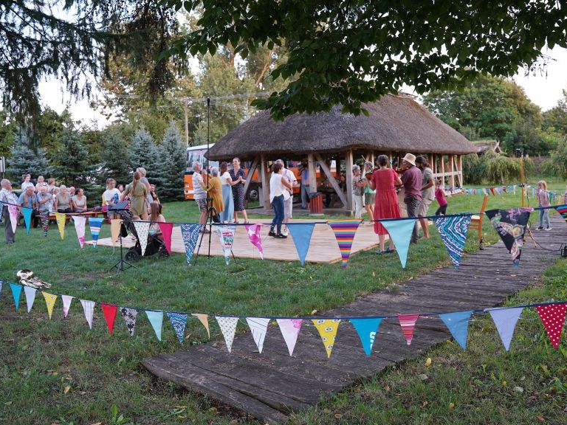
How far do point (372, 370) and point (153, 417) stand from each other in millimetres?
1699

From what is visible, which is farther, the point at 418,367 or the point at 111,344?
the point at 111,344

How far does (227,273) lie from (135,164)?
19035 mm

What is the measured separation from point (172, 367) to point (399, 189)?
5921mm

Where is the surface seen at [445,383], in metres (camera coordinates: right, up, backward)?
(1.23, -1.30, -3.49)

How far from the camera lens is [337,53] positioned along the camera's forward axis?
4850 millimetres

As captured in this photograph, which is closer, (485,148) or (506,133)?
(485,148)

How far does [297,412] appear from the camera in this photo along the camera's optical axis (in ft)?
10.6

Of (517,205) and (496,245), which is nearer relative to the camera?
(496,245)

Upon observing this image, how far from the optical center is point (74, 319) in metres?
5.57

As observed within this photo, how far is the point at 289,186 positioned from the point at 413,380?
6.28 metres

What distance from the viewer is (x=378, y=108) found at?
711 inches

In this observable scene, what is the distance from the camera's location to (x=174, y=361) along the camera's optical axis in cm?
416

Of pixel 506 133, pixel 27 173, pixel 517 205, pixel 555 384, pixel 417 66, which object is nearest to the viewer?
pixel 555 384

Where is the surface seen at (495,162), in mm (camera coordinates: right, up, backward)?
(12349, 2900, -26546)

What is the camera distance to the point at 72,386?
3.89 metres

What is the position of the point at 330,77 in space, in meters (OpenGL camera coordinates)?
(0.51, 1.47, -5.07)

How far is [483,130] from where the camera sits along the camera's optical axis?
1728 inches

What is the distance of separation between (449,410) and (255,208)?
15415 mm

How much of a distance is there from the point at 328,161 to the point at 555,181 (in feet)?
51.6

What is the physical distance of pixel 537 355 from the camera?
3779mm

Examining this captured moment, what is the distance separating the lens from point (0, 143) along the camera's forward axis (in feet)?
101

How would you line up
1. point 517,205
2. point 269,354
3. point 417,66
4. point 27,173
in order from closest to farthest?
1. point 269,354
2. point 417,66
3. point 517,205
4. point 27,173
